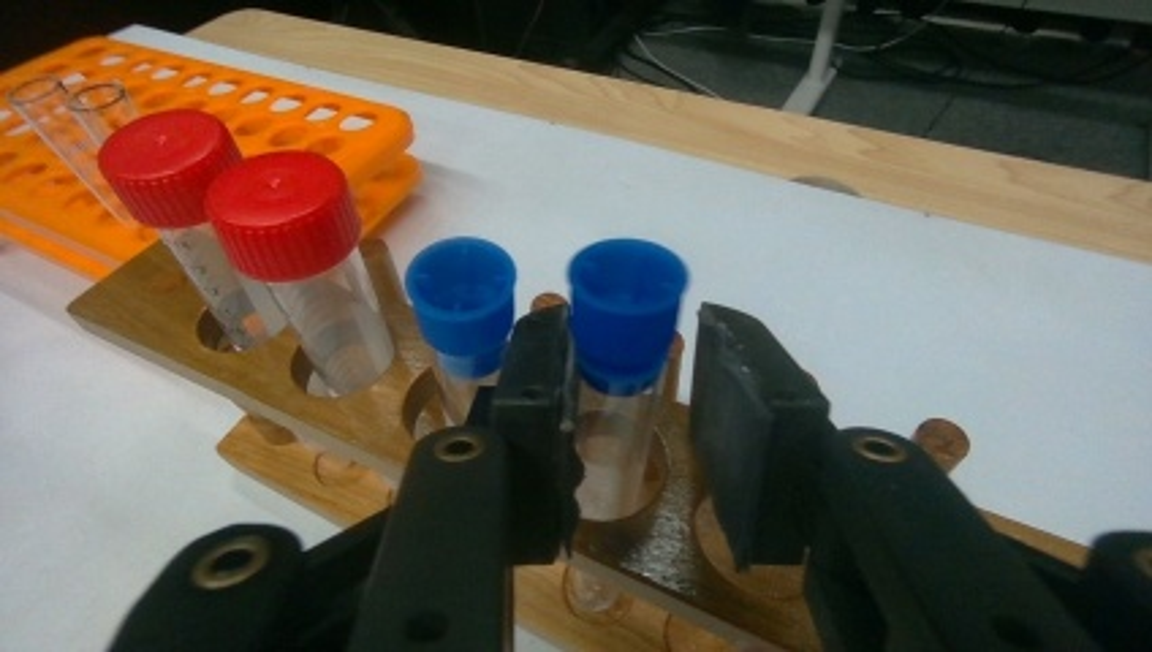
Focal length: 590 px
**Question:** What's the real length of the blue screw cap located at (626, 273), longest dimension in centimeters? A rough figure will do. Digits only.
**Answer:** 2

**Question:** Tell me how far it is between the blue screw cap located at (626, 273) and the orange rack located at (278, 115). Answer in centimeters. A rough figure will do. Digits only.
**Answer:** 26

